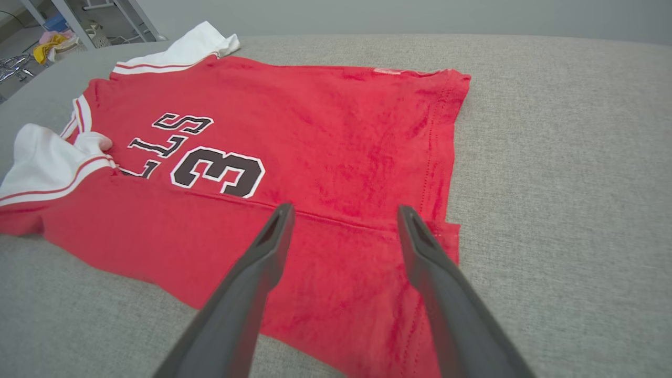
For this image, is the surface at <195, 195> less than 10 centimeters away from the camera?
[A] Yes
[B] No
[B] No
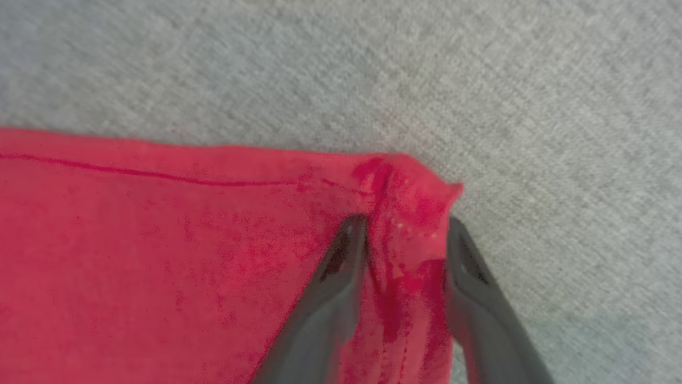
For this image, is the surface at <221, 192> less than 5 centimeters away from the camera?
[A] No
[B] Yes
[A] No
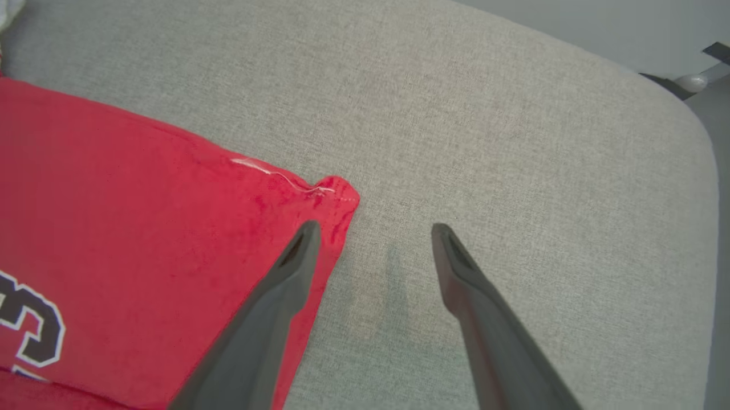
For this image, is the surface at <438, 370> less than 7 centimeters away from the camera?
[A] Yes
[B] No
[B] No
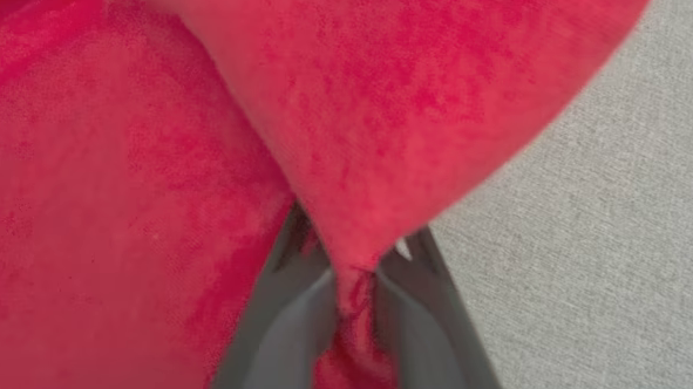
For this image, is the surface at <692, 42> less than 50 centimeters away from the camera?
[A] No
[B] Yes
[B] Yes
